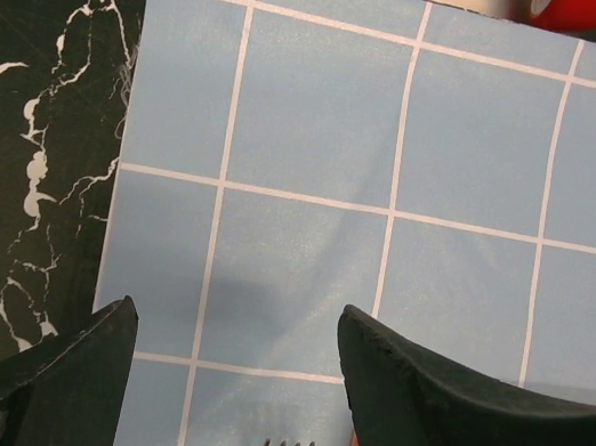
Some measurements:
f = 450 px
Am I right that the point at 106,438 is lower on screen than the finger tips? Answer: Yes.
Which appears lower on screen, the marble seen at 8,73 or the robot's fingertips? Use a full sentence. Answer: In the image, the robot's fingertips appear lower than the marble seen at 8,73.
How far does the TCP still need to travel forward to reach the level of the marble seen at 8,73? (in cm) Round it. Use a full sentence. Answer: The axial distance from the jaws to the marble seen at 8,73 is 10 cm.
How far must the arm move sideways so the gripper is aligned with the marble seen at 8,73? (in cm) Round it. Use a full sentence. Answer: The side-to-side move that centers the gripper on the marble seen at 8,73 is 10 cm left.
